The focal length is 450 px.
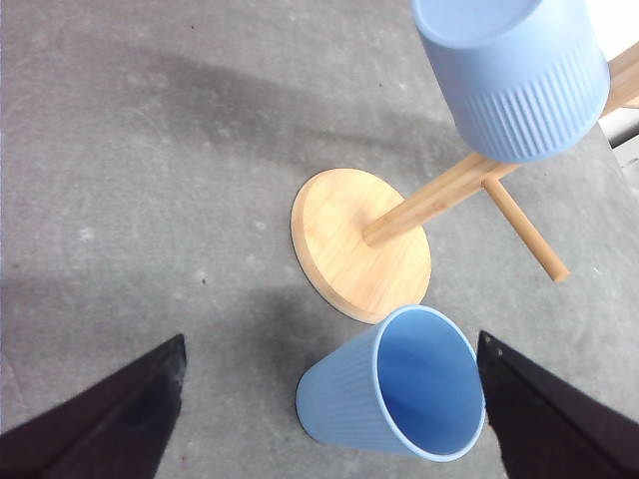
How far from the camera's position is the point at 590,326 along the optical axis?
580 millimetres

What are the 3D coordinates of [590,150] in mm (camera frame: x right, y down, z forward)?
(471, -162, 832)

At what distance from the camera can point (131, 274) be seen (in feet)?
0.972

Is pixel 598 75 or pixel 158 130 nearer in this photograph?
pixel 598 75

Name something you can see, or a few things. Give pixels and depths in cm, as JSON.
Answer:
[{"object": "standing cup", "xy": [399, 400], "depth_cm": 32.0}]

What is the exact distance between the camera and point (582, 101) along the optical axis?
0.219 m

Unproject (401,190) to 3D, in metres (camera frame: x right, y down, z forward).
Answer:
(0.075, -0.052, 0.486)

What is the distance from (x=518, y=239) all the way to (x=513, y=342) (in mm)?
148

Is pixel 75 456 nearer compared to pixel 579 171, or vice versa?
pixel 75 456

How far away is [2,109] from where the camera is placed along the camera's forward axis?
0.968 ft

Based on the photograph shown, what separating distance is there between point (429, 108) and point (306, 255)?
1.051 ft

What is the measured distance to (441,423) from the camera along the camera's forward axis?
275 millimetres

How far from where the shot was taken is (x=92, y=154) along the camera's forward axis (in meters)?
0.316

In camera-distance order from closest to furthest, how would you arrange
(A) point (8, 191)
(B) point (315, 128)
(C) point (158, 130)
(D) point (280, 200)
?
(A) point (8, 191), (C) point (158, 130), (D) point (280, 200), (B) point (315, 128)

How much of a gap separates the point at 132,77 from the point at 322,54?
0.735ft

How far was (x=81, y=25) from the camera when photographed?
354 millimetres

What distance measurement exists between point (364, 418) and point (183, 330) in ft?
0.438

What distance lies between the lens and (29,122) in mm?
301
